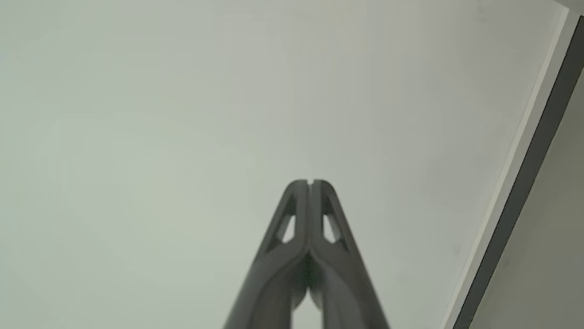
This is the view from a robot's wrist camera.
the spot at (359,187) range from camera (centimetres) = 70.6
depth at the spot at (219,95) (centimetres) = 63.2
more distant of the spot at (87,296) / the spot at (340,40) = spot at (87,296)
the spot at (128,185) depth from viewpoint (centimetres) = 71.1
the spot at (230,76) depth estimate (centimetres) = 61.6
the spot at (516,21) camera range (centimetres) = 56.6
